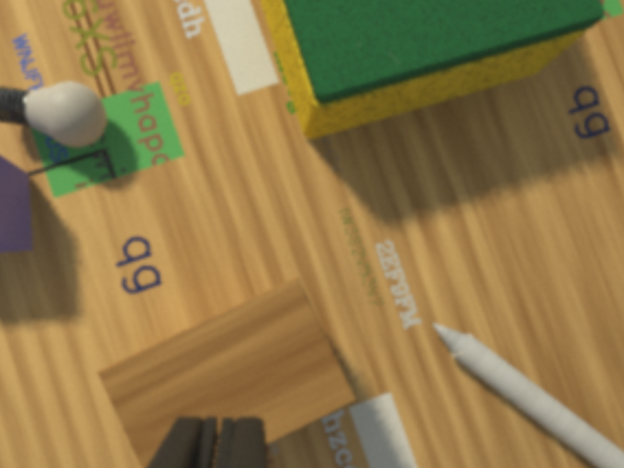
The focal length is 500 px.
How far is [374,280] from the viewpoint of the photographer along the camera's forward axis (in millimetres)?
181

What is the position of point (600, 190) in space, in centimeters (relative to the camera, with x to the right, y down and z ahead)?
(10.8, -1.5, 19.8)

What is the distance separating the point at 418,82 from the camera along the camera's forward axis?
0.542 feet

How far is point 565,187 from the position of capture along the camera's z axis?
7.75 inches

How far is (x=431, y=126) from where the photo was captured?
0.194m

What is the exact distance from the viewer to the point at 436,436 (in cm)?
17.4

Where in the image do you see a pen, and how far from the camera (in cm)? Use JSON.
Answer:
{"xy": [598, 451], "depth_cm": 17.2}

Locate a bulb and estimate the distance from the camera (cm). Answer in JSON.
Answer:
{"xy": [53, 110], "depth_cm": 15.6}

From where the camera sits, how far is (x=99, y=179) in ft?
0.569

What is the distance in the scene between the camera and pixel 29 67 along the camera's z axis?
177mm

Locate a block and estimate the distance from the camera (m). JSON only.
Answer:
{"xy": [231, 372], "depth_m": 0.132}

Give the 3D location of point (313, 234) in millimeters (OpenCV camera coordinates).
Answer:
(0, 1, 181)

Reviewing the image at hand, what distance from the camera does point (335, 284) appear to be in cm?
17.9
